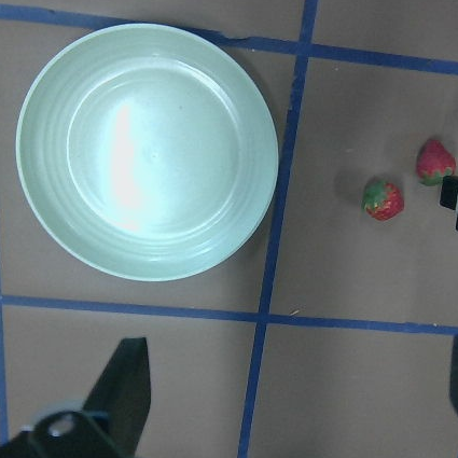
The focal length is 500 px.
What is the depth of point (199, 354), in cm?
47.9
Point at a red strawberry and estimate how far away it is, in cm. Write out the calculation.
Location: (434, 161)
Edge pixels: (419, 176), (447, 151)
Size in pixels = √((447 − 419)² + (176 − 151)²) = 38 px
Real size ≈ 2.9 cm
Depth = focal length × real size / size in pixels = 500 × 2.9 / 38 = 38.2 cm
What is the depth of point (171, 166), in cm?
40.6
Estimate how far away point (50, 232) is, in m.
0.40
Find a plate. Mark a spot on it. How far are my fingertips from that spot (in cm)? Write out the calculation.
Where the fingertips would meet: pixel (299, 347), depth ≈ 15.9 cm
Plate: pixel (148, 153), depth ≈ 40.1 cm
Ahead = object depth − fingertip depth = 40.1 − 15.9 = 24.2 cm
Right of the fingertips ≈ -10.2 cm
Down from the fingertips ≈ -9.6 cm
Total distance = √(ahead² + right² + down²) = √(24.2² + (-10.2)² + (-9.6)²) = 28.0 cm
